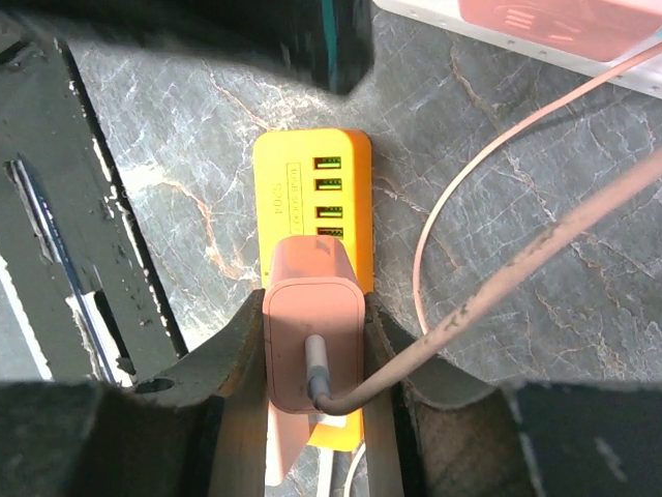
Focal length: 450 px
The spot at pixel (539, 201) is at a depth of 20.3 cm.
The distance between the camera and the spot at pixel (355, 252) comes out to 20.1 cm.
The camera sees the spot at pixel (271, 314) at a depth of 11.6 cm.
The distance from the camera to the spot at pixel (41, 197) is 29.0 cm.
